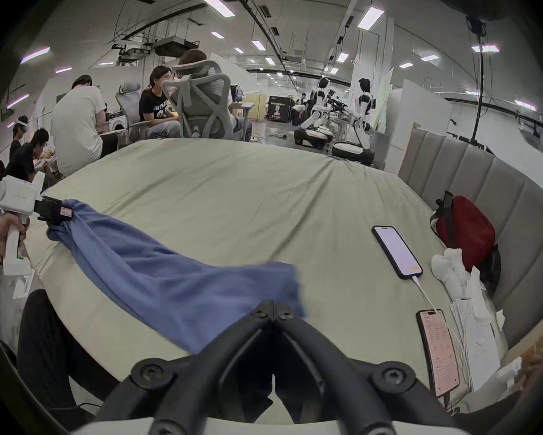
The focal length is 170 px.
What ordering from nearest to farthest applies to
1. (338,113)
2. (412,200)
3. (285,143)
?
(412,200), (338,113), (285,143)

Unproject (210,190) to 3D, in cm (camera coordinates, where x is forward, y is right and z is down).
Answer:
(46.3, -16.8, -7.4)

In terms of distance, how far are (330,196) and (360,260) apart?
10.00 inches

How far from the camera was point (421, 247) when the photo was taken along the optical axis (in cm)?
35.3

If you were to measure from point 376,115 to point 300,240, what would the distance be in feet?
11.677

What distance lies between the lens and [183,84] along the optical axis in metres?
0.789

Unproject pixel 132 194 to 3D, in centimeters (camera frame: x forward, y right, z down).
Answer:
(41.3, -41.6, -7.3)

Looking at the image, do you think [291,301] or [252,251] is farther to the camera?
[252,251]

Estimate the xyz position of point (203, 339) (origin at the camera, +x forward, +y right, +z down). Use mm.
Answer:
(157, -79, 137)

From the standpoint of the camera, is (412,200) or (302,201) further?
(412,200)

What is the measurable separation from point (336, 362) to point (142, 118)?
2.080 metres

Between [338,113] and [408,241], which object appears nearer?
[408,241]

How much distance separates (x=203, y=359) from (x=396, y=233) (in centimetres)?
48.7

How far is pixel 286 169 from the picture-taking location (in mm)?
667

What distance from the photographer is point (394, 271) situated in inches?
11.32

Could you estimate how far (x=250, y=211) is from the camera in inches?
15.71

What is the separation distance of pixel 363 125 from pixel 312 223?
9.321ft

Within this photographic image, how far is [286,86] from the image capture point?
6021 mm

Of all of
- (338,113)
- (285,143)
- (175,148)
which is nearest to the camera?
(175,148)

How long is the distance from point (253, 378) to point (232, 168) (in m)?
0.630

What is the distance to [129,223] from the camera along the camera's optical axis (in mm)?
315

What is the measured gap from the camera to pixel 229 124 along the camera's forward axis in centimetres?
116.3

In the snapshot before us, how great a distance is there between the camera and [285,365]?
67 millimetres
